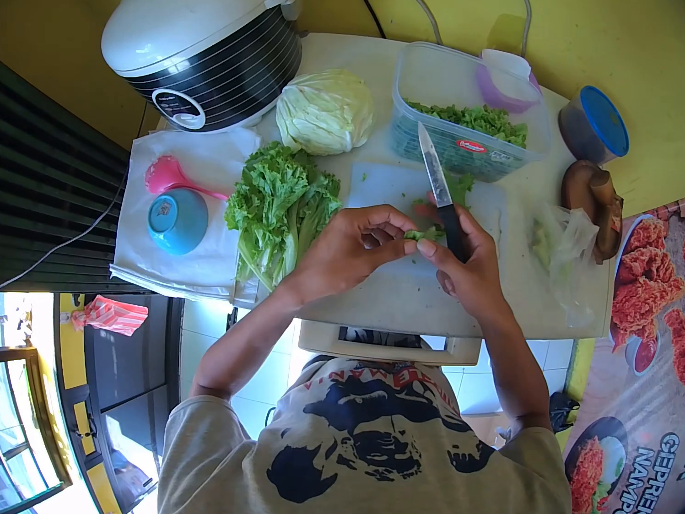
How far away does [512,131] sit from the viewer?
32.2cm

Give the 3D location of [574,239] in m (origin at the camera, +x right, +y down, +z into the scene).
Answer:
(0.327, -0.022, 0.295)

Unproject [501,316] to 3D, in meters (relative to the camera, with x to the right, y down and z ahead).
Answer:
(0.173, 0.065, 0.267)

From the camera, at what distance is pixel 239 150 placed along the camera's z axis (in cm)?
37.4

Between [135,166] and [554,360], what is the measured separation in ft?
7.313

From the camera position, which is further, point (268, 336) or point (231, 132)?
point (231, 132)

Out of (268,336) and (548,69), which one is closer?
(268,336)

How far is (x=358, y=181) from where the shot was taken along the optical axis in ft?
1.231

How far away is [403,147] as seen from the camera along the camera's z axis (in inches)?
14.42

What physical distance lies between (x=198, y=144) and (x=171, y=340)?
49.66 inches

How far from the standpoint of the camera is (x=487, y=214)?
0.372 m

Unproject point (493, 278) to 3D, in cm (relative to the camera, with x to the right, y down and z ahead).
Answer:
(15.8, 2.3, 26.5)

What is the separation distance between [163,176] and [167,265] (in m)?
0.140

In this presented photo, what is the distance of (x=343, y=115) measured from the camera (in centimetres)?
31.5

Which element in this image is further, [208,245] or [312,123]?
[208,245]

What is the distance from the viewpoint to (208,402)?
0.274 meters

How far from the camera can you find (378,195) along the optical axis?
373mm

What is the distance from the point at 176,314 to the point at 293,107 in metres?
1.314

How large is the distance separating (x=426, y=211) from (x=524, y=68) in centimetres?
37.7

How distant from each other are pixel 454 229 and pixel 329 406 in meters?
0.233

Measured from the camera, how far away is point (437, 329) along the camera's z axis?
36.7 cm
